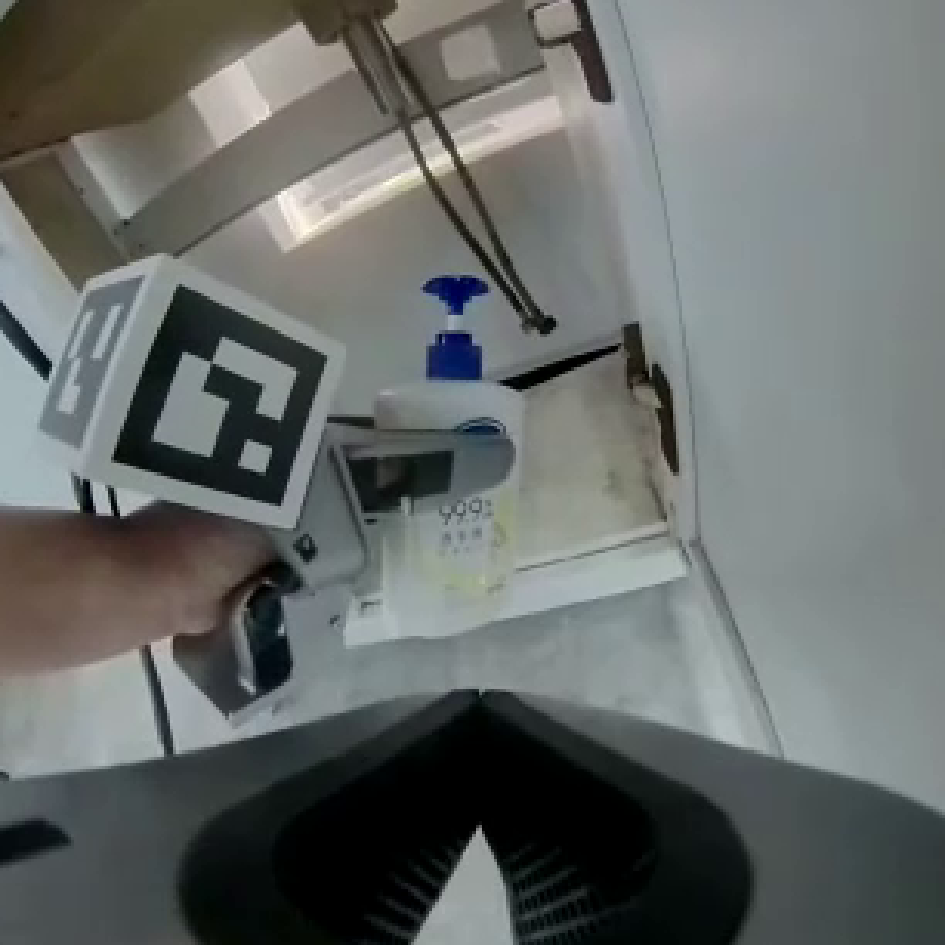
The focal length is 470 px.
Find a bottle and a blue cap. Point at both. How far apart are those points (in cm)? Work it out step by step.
Bottle: at (449, 563), depth ≈ 24.5 cm
Blue cap: at (449, 359), depth ≈ 24.6 cm
Gap in the image plane ≈ 10.9 cm
Depth gap = 24.6 − 24.5 = 0.1 cm
Distance = √(gap in the image plane² + depth gap²) = √(10.9² + 0.1²) = 10.9 cm
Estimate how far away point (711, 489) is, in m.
0.204
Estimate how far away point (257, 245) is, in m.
0.583
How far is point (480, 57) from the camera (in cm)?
41.9
